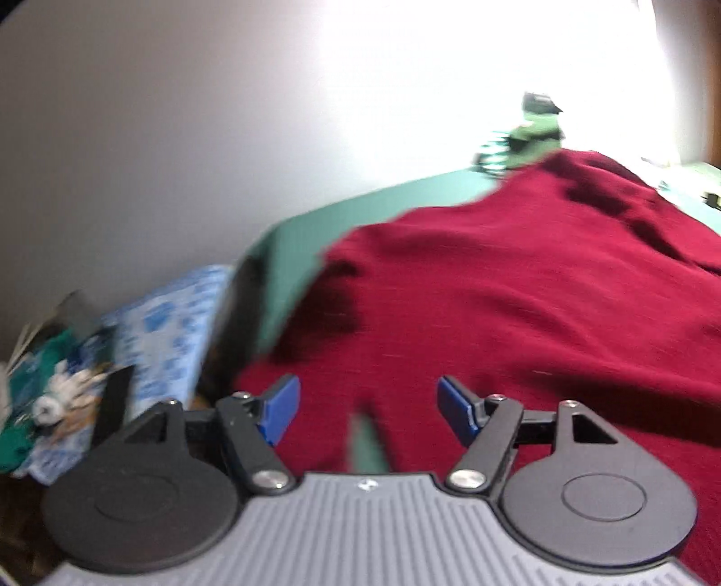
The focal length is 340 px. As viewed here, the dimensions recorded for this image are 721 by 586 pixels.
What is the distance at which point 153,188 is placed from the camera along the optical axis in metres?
0.550

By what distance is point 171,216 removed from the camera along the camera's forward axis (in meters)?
0.592

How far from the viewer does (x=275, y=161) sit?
58.6 centimetres

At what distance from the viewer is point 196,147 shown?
0.532 metres

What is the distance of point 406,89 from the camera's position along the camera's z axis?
554 millimetres

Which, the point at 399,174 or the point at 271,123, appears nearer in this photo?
the point at 271,123

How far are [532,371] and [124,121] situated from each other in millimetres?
762

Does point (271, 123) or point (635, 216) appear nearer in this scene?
point (635, 216)

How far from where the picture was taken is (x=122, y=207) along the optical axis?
1.802 ft

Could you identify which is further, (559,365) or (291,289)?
(291,289)

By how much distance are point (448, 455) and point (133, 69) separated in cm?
76.6

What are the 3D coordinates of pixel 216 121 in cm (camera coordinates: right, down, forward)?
(-28.5, -32.6, 51.6)

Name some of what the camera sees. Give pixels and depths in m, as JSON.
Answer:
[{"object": "dark red sweater", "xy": [518, 293], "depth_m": 0.307}]

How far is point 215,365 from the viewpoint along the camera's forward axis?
1.973 ft

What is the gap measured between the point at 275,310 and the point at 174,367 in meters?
0.160

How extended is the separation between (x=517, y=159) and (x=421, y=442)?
1.634 feet

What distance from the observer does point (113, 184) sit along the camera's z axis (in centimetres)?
51.6

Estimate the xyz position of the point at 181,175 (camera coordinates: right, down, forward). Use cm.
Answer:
(-37.0, -23.8, 55.3)
